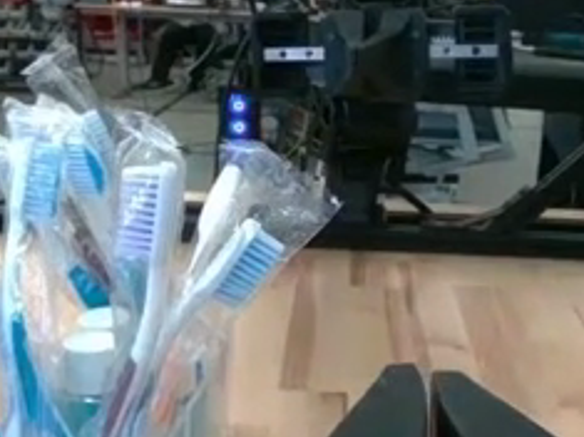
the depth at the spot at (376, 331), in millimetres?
591 millimetres or so.
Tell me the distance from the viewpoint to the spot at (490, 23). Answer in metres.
Somewhere near 0.573 metres.
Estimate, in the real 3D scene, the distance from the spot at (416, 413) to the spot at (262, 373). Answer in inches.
It's about 17.7 inches.
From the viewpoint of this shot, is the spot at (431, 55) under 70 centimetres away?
Yes
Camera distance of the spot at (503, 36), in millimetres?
573 millimetres, roughly.
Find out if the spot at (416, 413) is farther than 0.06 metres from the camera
Yes
